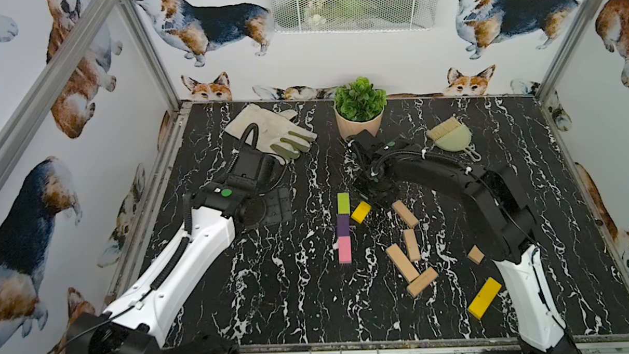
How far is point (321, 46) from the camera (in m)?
1.135
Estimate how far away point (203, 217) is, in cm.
54.3
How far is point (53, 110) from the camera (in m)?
0.733
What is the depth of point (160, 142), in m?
1.199
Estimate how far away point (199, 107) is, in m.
1.243
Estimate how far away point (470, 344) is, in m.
0.809
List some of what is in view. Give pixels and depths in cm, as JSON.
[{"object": "pink block", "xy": [344, 246], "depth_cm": 92.1}, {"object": "green artificial potted plant", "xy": [360, 100], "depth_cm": 102.8}, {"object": "large yellow block", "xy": [489, 290], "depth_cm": 85.7}]
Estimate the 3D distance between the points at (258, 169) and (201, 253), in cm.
18.5
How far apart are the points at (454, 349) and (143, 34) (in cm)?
107.6
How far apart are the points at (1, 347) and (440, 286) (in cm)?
80.3
